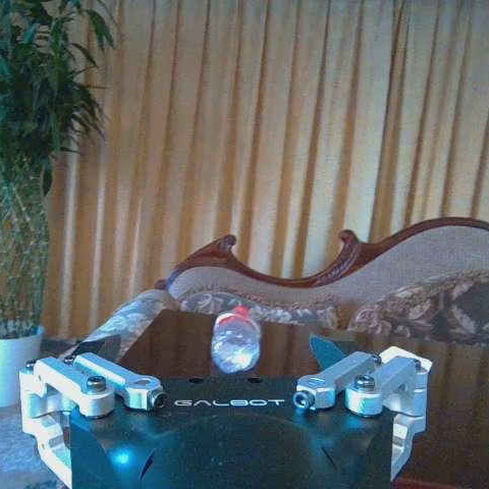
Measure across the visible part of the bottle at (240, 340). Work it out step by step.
True span ≈ 6.5 cm
Endpoints: (211, 340), (259, 340)
Apparent span = 259 - 211 = 48 px
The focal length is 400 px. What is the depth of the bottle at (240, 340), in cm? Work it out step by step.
Distance from the camera = focal length * true span / apparent span = 400 * 6.5 / 48 = 54.2 cm
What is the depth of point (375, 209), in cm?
237.2
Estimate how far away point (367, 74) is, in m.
2.328
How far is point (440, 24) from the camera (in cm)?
229.9
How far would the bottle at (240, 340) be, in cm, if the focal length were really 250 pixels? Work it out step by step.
Distance from the camera = focal length * true span / apparent span = 250 * 6.5 / 48 = 33.9 cm
